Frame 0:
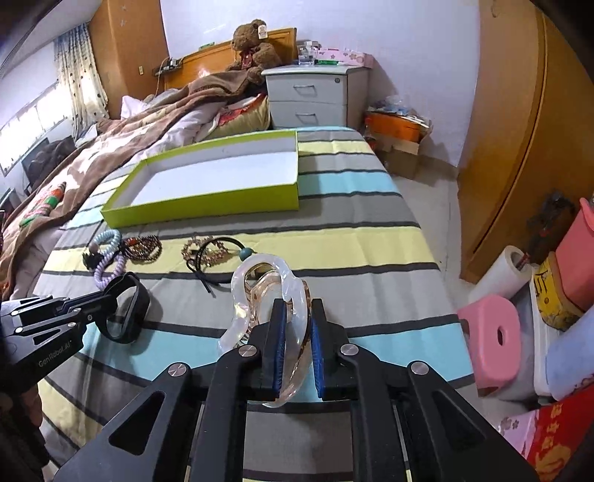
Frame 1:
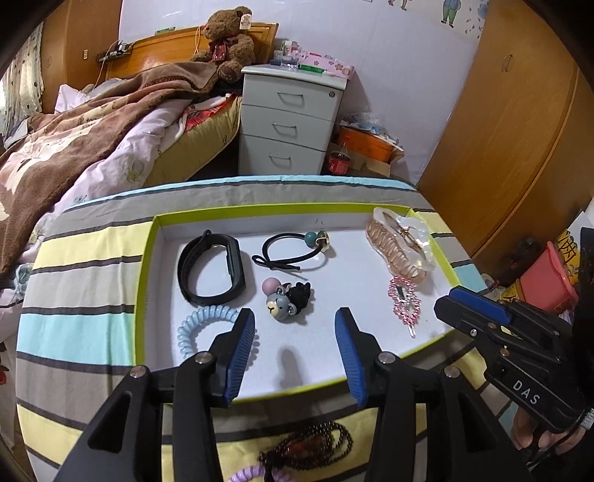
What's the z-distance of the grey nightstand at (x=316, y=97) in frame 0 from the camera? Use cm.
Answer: ~81.8 centimetres
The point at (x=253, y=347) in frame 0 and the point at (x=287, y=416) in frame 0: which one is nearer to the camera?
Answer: the point at (x=253, y=347) in frame 0
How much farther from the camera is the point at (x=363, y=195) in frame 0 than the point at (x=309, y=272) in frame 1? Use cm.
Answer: 4.3 centimetres
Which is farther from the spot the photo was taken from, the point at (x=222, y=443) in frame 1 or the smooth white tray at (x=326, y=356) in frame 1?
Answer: the smooth white tray at (x=326, y=356) in frame 1
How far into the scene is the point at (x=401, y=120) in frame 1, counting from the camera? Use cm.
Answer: ~102.5 centimetres
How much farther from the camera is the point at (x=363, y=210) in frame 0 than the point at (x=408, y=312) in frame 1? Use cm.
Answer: 3.6 centimetres
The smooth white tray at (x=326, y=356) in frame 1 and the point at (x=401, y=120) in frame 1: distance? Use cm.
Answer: ~134.4 centimetres
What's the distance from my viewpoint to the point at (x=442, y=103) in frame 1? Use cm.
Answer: ~85.9 centimetres
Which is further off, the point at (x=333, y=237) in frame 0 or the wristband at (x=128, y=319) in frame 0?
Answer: the point at (x=333, y=237) in frame 0
